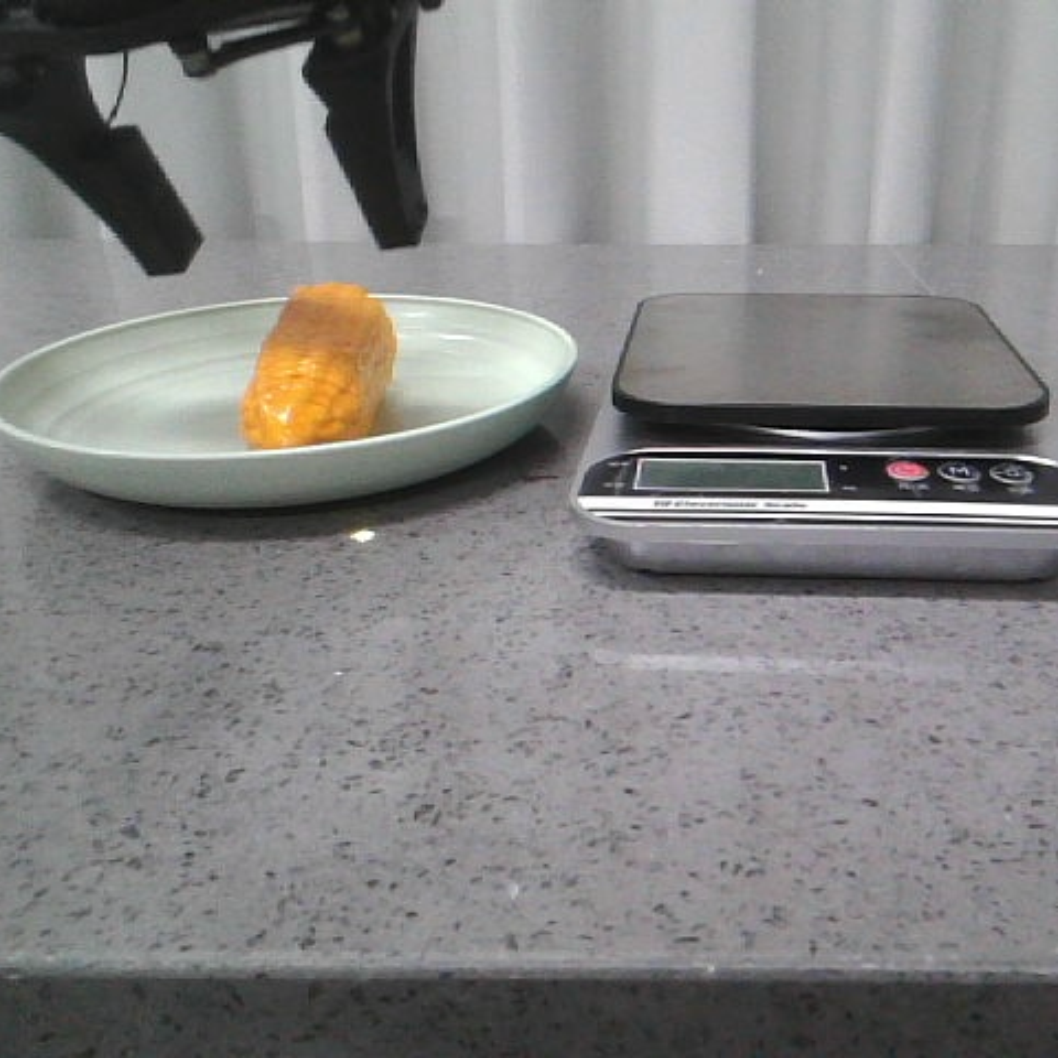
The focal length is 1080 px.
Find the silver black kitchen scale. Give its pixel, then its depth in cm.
(799, 424), 32.3 cm
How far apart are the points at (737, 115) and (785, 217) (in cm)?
11.7
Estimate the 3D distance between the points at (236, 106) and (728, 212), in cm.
37.6
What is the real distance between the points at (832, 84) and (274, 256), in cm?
44.8
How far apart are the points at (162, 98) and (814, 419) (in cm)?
64.0
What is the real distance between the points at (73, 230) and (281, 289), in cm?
16.3
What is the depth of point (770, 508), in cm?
28.8
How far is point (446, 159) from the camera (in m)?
0.82
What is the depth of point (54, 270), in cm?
82.3
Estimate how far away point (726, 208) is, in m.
0.75
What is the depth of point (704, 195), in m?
0.75
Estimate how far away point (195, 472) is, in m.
0.30
